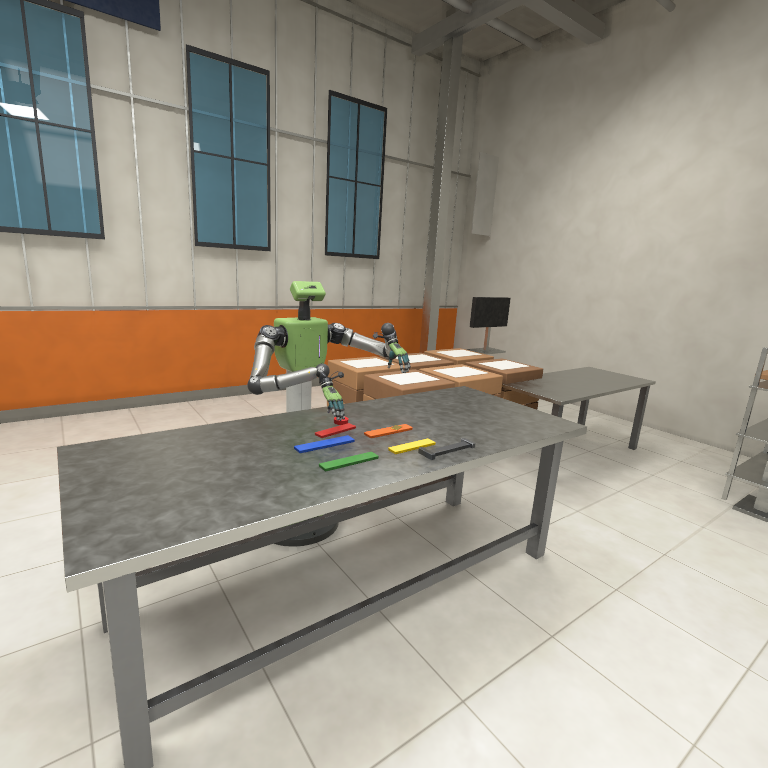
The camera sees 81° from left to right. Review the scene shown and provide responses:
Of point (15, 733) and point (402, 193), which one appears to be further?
point (402, 193)

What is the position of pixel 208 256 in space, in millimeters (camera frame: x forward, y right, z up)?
(5128, -2008, 1459)

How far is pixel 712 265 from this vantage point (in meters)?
4.631

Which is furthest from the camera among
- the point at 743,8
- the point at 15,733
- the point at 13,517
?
the point at 743,8

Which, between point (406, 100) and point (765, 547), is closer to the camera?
point (765, 547)

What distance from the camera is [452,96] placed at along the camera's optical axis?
5515 mm

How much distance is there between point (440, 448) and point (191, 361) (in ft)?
13.418

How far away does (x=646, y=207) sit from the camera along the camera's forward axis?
5079 millimetres

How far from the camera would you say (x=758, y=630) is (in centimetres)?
224.1

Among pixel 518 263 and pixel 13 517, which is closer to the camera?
pixel 13 517

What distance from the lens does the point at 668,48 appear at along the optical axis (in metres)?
4.749

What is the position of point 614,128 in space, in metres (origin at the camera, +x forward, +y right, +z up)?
(5.270, 2.710, 3.004)

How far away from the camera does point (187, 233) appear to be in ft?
16.225

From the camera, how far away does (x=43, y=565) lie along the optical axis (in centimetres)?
239.7

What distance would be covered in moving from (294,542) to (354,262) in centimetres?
445.9

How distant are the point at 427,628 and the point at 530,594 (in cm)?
63.8

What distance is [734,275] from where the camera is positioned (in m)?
4.492

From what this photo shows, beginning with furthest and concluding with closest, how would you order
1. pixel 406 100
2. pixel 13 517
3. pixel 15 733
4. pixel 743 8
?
1. pixel 406 100
2. pixel 743 8
3. pixel 13 517
4. pixel 15 733

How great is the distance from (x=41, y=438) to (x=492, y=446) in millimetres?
4014

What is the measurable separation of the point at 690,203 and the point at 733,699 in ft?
15.312

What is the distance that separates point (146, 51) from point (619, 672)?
608.8cm

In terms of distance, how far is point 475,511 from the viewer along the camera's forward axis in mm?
3199

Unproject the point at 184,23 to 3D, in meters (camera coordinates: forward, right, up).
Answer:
(4.482, -1.995, 3.605)
